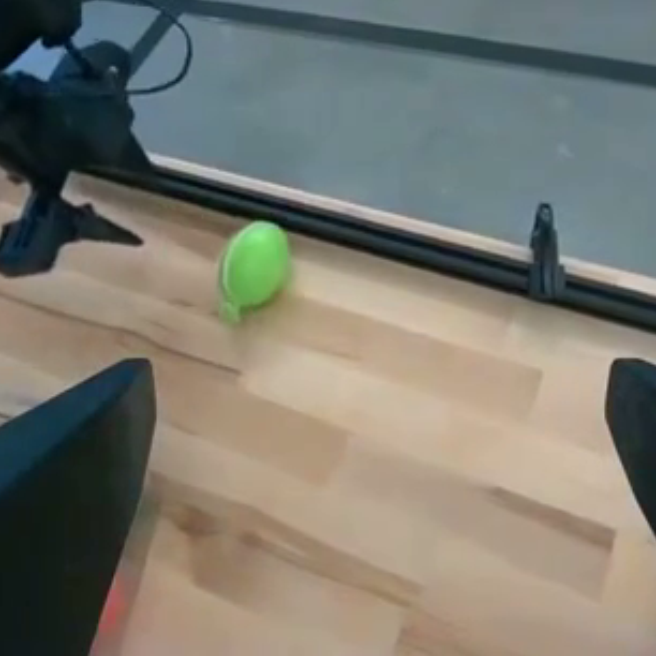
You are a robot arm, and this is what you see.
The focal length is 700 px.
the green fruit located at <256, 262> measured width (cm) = 5.3
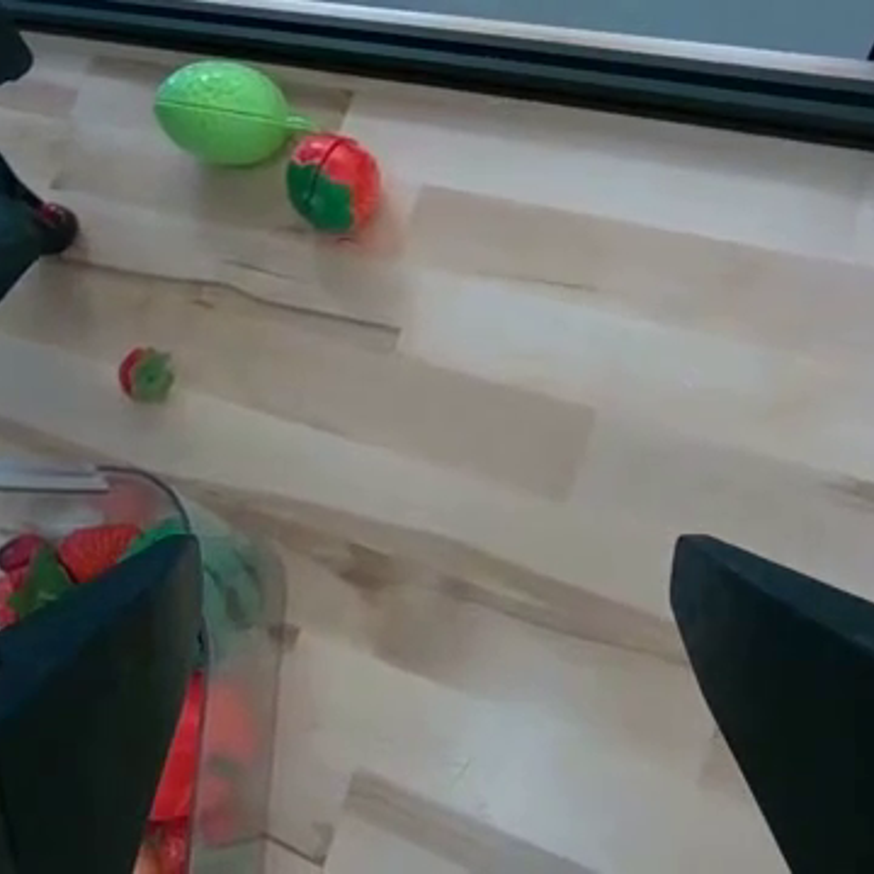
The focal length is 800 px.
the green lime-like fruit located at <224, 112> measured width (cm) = 5.5
